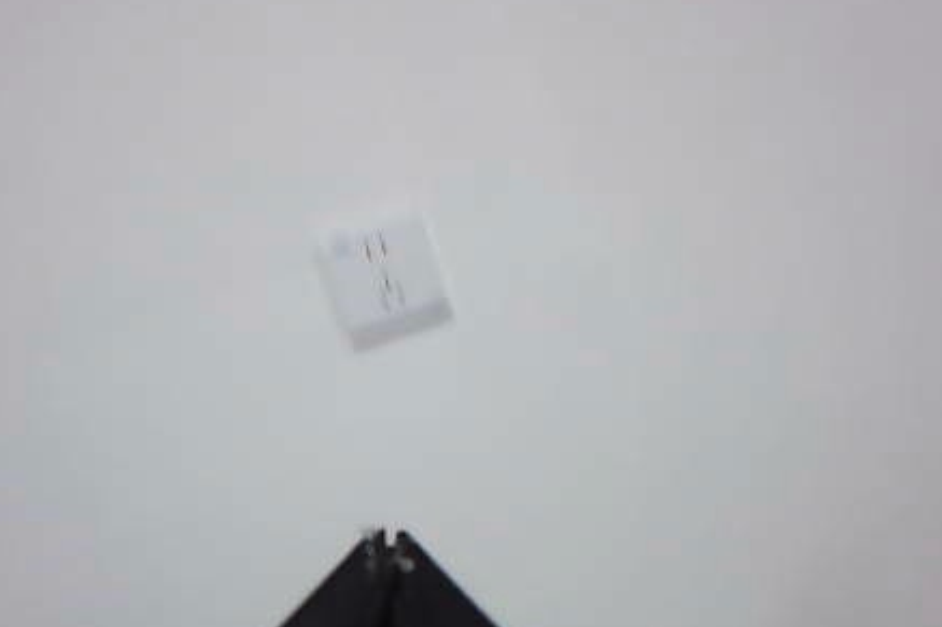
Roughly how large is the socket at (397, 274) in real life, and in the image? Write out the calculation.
Actual size ≈ 8.7 cm
Edges: (329, 298), (437, 261)
Apparent size = √((437 - 329)² + (298 - 261)²) = 114 px
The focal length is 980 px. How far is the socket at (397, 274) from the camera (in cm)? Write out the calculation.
Distance from the camera = focal length × actual size / apparent size = 980 × 8.7 / 114 = 74.8 cm
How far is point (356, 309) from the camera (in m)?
0.74
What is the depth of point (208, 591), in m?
0.76
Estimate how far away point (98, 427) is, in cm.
73.0
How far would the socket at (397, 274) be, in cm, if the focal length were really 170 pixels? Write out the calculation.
Distance from the camera = focal length × actual size / apparent size = 170 × 8.7 / 114 = 13.0 cm
